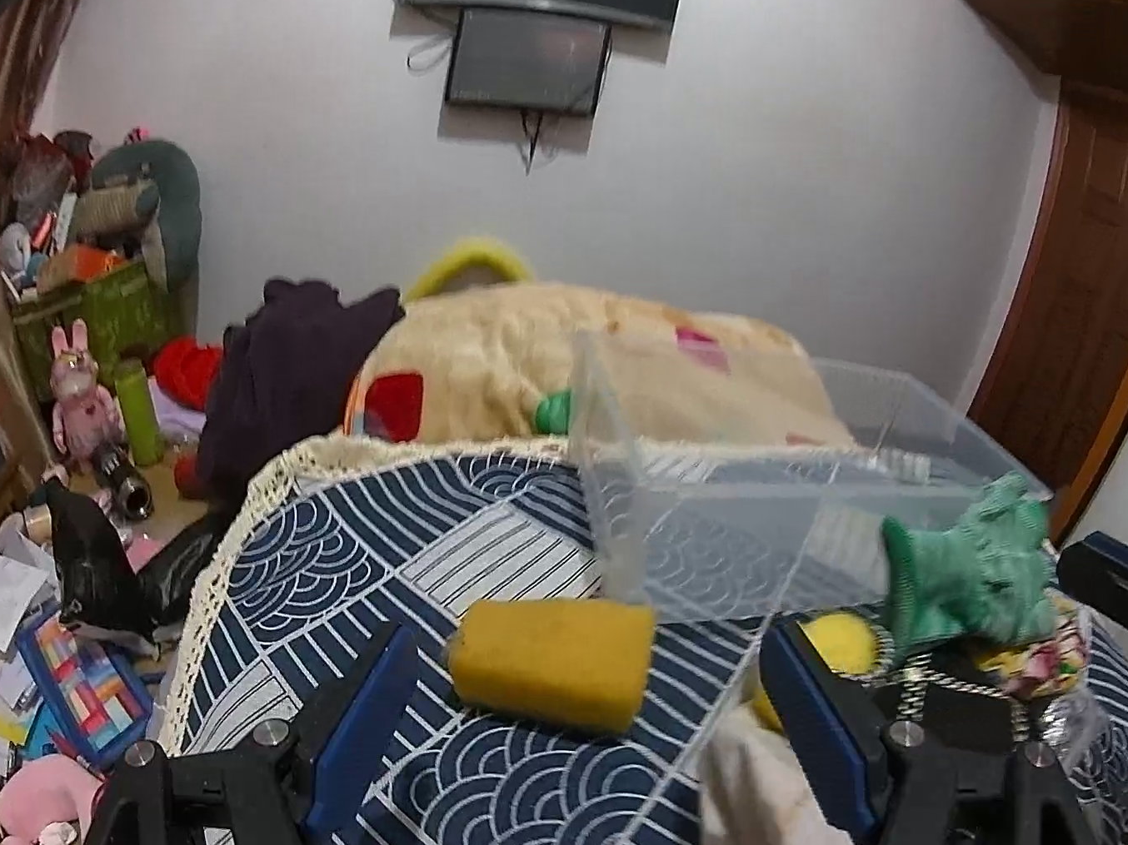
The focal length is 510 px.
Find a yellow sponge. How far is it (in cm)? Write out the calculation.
Position in the image: (569, 663)
Opposite edges: (451, 641), (647, 674)
Size in pixels = sqrt((647 - 451)**2 + (674 - 641)**2) = 199 px
True size ~ 6.5 cm
Distance = focal length * true size / size in pixels = 510 * 6.5 / 199 = 16.7 cm
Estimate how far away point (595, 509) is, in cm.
22.9
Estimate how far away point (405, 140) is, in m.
1.069
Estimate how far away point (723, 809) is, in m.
0.137
